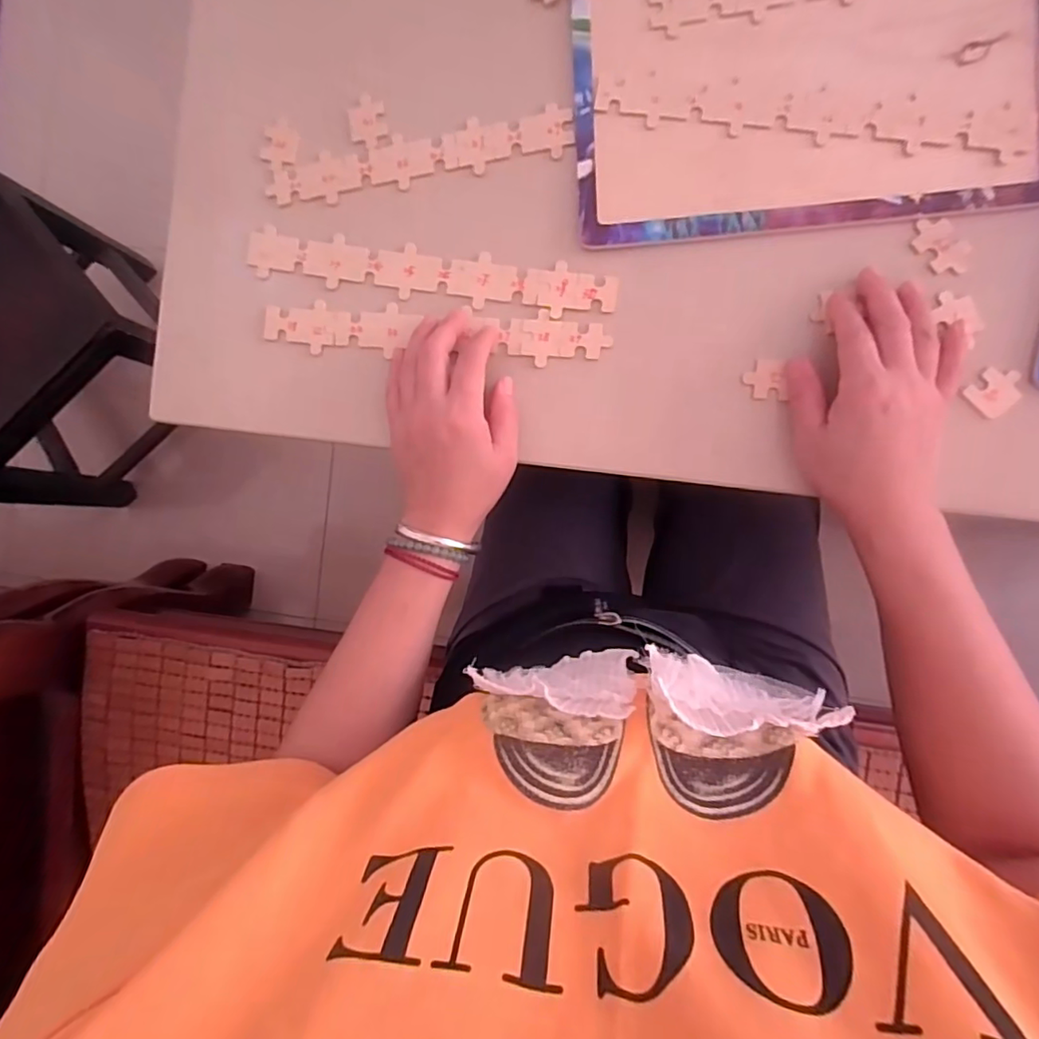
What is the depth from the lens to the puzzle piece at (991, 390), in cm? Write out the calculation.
Edge pixels: (976, 412), (1018, 371)
Actual size parallel to the image plane ~ 3.6 cm
Size in pixels = sqrt((1018 - 976)**2 + (412 - 371)**2) = 59 px
Focal length ~ 560 px
Distance from the camera = focal length * actual size / size in pixels = 560 * 3.6 / 59 = 34.2 cm
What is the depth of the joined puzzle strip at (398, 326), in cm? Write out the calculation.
Edge pixels: (263, 322), (611, 346)
Actual size parallel to the image plane ~ 24.8 cm
Size in pixels = sqrt((611 - 263)**2 + (346 - 322)**2) = 349 px
Distance from the camera = focal length * actual size / size in pixels = 560 * 24.8 / 349 = 39.8 cm
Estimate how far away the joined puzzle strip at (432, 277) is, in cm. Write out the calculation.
Edge pixels: (247, 253), (617, 295)
Actual size parallel to the image plane ~ 26.3 cm
Size in pixels = sqrt((617 - 247)**2 + (295 - 253)**2) = 372 px
Distance from the camera = focal length * actual size / size in pixels = 560 * 26.3 / 372 = 39.6 cm
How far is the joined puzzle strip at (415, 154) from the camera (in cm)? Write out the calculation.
Edge pixels: (268, 166), (570, 111)
Actual size parallel to the image plane ~ 21.7 cm
Size in pixels = sqrt((570 - 268)**2 + (166 - 111)**2) = 307 px
Distance from the camera = focal length * actual size / size in pixels = 560 * 21.7 / 307 = 39.6 cm
